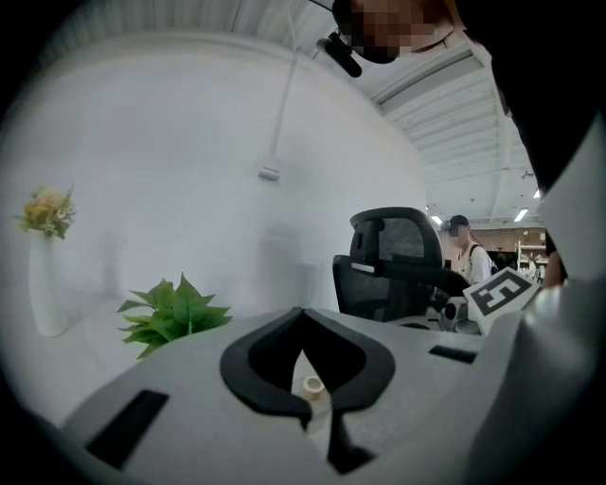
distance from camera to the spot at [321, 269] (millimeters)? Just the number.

720

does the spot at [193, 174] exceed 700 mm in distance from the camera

No

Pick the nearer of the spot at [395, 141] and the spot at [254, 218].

spot at [254, 218]

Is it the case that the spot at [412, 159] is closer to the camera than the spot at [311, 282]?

No

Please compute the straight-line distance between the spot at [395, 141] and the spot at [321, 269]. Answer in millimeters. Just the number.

1514

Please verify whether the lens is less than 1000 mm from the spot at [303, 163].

Yes

